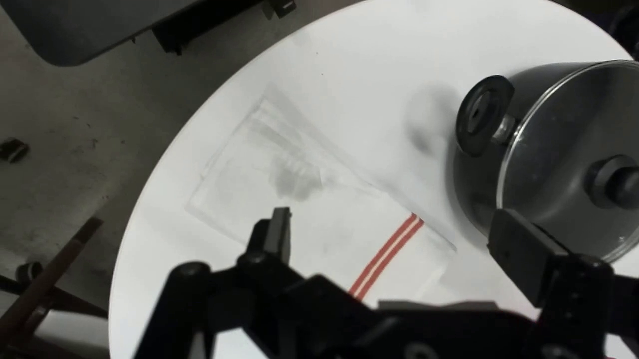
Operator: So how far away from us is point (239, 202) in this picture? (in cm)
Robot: 42.3
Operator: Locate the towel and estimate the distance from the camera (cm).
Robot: (334, 219), 45.6 centimeters
